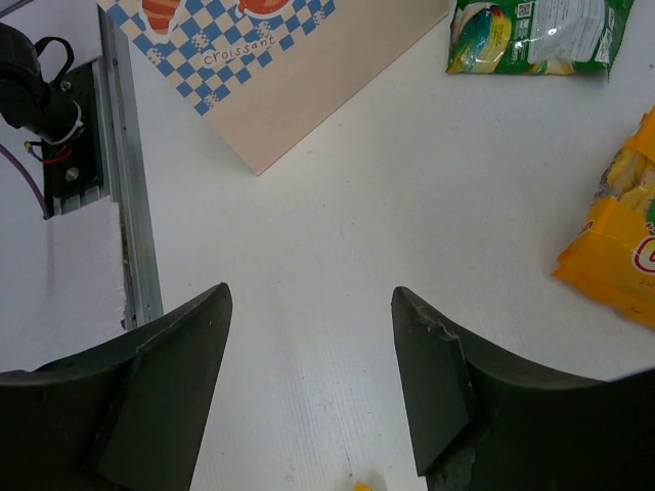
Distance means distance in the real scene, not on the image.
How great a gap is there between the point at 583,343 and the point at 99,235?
518 millimetres

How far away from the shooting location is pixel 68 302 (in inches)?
18.44

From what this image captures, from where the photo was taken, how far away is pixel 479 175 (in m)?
0.380

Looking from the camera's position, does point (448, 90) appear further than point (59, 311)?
No

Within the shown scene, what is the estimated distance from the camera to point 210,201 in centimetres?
45.4

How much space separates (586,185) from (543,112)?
0.084m

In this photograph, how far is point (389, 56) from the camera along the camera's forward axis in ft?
1.420

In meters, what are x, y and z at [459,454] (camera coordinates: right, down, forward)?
(0.026, 0.040, 0.078)

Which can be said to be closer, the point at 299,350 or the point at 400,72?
the point at 299,350

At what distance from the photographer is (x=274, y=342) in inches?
15.28

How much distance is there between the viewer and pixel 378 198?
0.401 meters

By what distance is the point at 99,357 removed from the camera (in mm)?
81

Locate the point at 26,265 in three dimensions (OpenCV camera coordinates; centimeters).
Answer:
(-38.6, 1.8, 50.6)

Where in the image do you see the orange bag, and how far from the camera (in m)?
[618, 256], 0.269 m

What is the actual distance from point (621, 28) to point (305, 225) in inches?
13.70

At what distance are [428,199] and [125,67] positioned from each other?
469 mm

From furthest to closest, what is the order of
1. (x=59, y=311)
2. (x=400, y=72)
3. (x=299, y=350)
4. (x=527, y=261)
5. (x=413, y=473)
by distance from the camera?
(x=59, y=311) → (x=400, y=72) → (x=299, y=350) → (x=527, y=261) → (x=413, y=473)

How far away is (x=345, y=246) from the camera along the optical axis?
1.301 feet

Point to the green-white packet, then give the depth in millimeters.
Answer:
(536, 35), 370 millimeters
